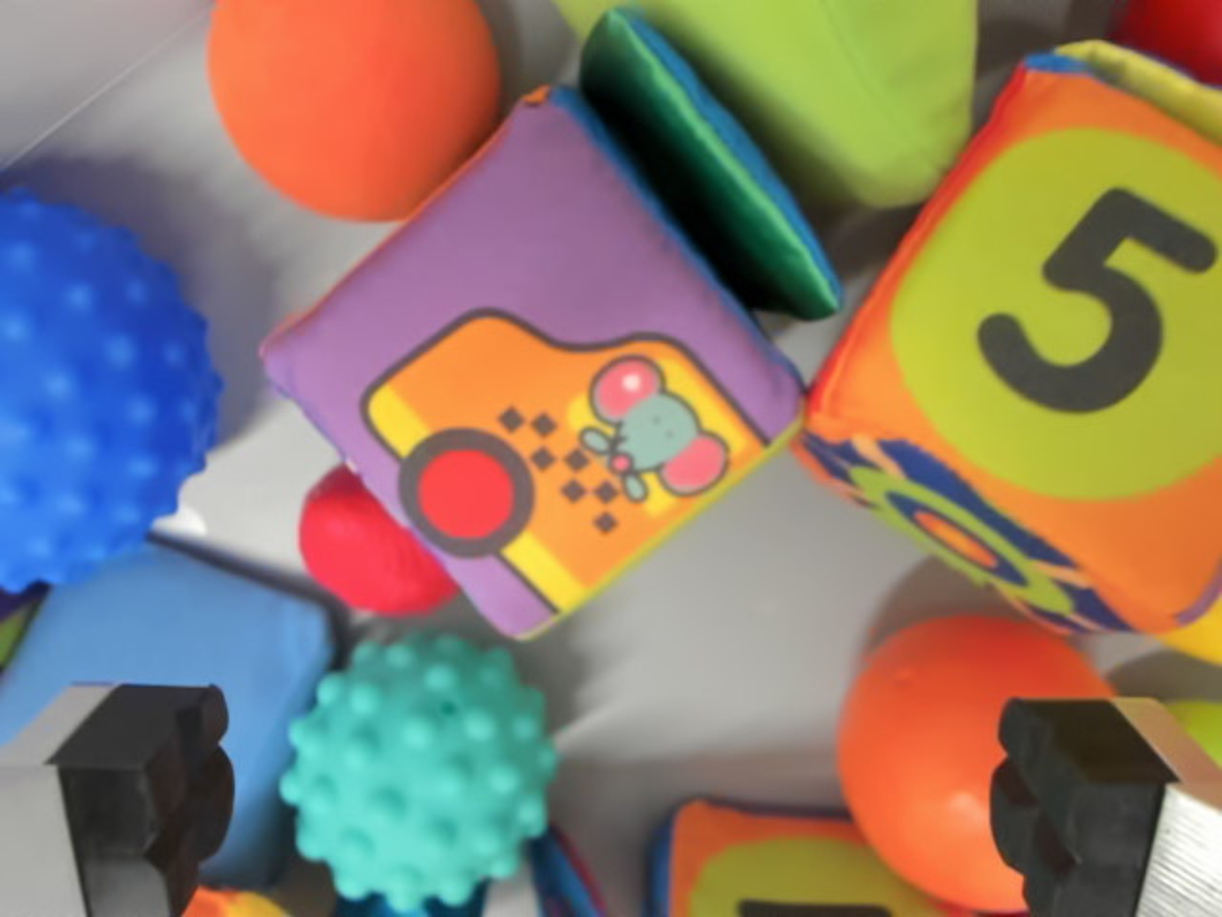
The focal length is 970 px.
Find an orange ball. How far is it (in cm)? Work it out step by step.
Location: (354, 104)
Edge pixels: (218, 109), (497, 109)
Size in pixels = 497 - 218 = 279 px
Physical size ~ 5.7 cm
Depth = focal length * physical size / size in pixels = 970 * 5.7 / 279 = 19.8 cm
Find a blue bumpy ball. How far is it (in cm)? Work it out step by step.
Location: (107, 377)
Edge pixels: (110, 228), (110, 556)
Size in pixels = 556 - 228 = 328 px
Physical size ~ 7.1 cm
Depth = focal length * physical size / size in pixels = 970 * 7.1 / 328 = 21.0 cm
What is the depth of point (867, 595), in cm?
27.6
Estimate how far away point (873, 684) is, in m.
0.246
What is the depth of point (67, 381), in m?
0.190
